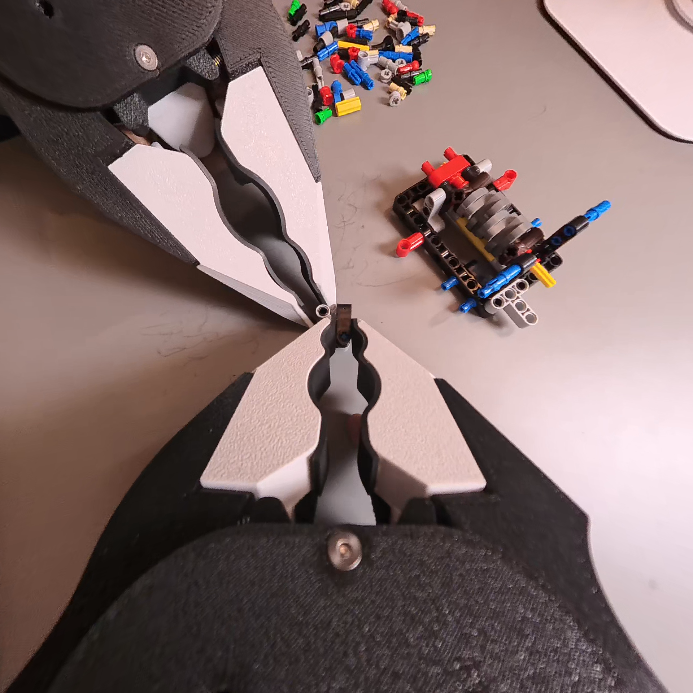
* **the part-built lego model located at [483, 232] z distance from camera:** 0.150 meters
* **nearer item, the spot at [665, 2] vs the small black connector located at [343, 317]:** The small black connector located at [343, 317]
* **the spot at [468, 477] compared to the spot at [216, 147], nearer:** The spot at [468, 477]
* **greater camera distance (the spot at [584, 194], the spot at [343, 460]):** The spot at [584, 194]
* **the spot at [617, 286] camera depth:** 0.168 meters
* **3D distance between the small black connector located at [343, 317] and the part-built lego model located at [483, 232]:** 0.085 meters
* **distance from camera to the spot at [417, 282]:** 0.171 meters
